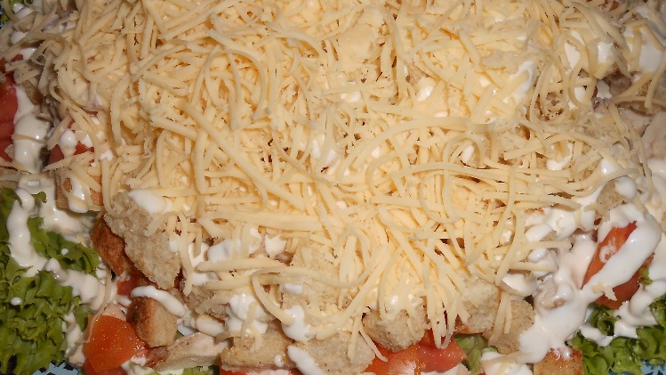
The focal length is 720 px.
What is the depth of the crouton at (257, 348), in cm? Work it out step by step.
Endpoints: (221, 352), (287, 347)
Physical span ≈ 1.9 cm
Span in the image = √((287 - 221)² + (352 - 347)²) = 66 px
Distance = focal length × physical span / span in the image = 720 × 1.9 / 66 = 20.7 cm
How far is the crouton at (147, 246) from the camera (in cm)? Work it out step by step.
Endpoints: (111, 202), (175, 280)
Physical span ≈ 3.0 cm
Span in the image = √((175 - 111)² + (280 - 202)²) = 101 px
Distance = focal length × physical span / span in the image = 720 × 3.0 / 101 = 21.4 cm
